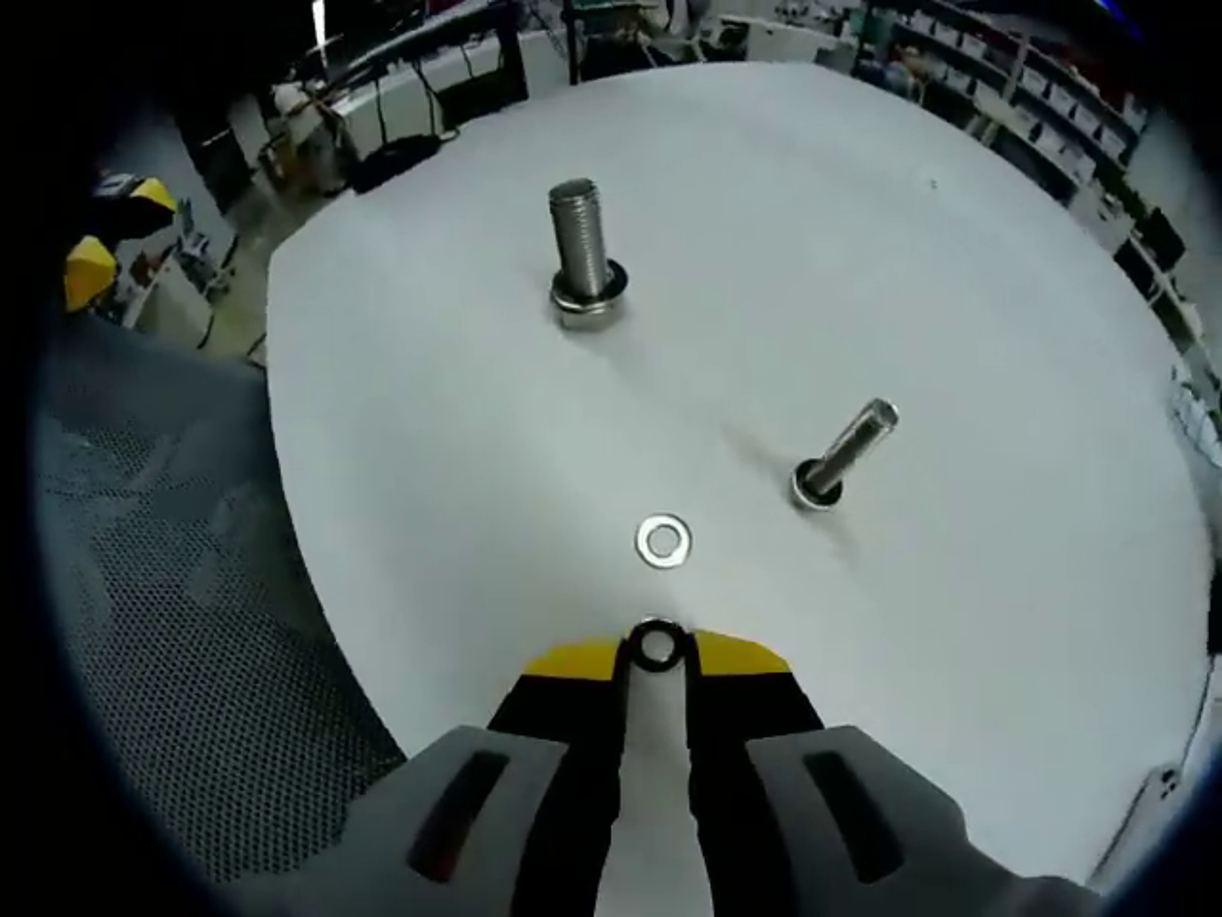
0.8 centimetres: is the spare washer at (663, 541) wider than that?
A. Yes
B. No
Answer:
A
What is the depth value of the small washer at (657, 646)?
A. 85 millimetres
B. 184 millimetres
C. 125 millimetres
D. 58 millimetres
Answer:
C
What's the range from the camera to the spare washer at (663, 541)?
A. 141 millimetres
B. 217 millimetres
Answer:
A
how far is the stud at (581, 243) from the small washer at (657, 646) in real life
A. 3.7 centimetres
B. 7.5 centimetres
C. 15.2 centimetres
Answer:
C
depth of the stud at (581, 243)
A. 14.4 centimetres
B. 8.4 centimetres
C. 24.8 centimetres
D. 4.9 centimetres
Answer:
A
